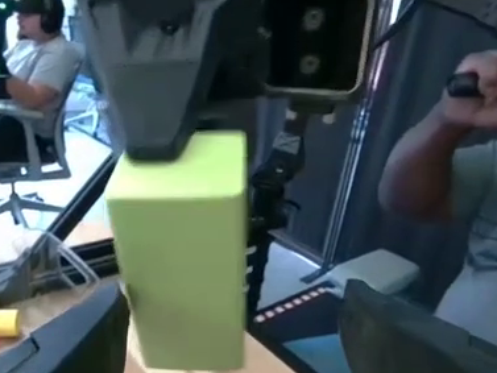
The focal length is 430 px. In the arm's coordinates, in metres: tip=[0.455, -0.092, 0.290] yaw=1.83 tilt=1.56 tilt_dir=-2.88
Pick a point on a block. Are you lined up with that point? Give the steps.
Block: at (182, 245)
Where the gripper would land, going straight down: (232, 303)
Offset right in the image ≈ -0.012 m
Offset up in the image ≈ -0.007 m, ignoring height (the point only appears above the landing spot because of the viewpoint)
Image right, in the arm's axes = (cos(yaw), sin(yaw)) = (cos(1.83), sin(1.83)) = (-0.256, 0.967)
Image up, in the arm's axes = (-sin(yaw), cos(yaw)) = (-0.967, -0.256)
Move = offset right × image right + offset up × image up = -0.012 × (-0.256, 0.967) + (-0.007) × (-0.967, -0.256) = (0.010, -0.010) m
Target = tip + move = (0.455, -0.092) + (0.010, -0.010) = (0.465, -0.102) m
Distance to move = √(0.010² + (-0.010)²) = 0.014 m
Lined up (within 0.02 m)? 0.014 < 0.02, so yes
